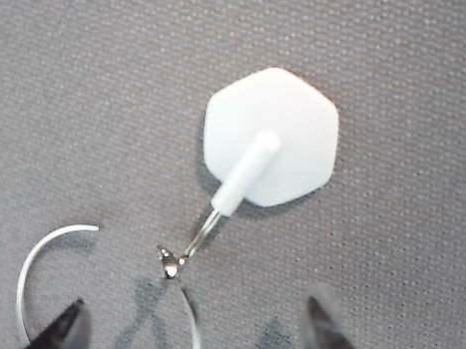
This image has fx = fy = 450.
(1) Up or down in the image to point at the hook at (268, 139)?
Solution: up
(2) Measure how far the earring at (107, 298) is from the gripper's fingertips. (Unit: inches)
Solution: 1.3 inches
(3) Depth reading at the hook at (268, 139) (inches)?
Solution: 3.8 inches
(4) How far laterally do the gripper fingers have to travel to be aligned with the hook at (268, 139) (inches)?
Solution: right 0.6 inches
